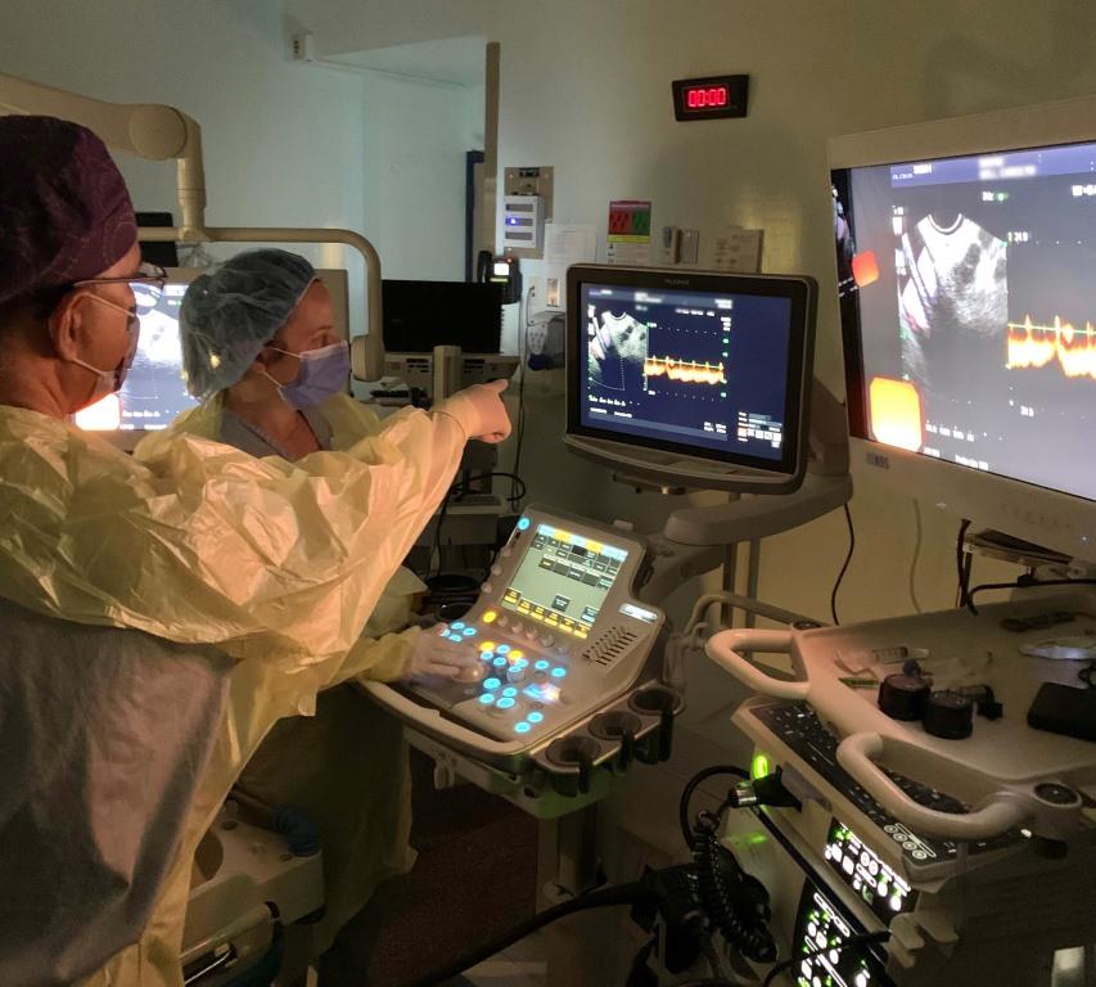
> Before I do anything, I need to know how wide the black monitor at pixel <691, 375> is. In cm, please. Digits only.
42.2
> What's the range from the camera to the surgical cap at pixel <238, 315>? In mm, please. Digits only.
2577
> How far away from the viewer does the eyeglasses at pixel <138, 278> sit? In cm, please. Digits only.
200.7
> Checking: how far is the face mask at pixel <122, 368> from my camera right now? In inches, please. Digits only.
79.0
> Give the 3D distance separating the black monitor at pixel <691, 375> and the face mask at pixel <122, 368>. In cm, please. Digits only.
96.5
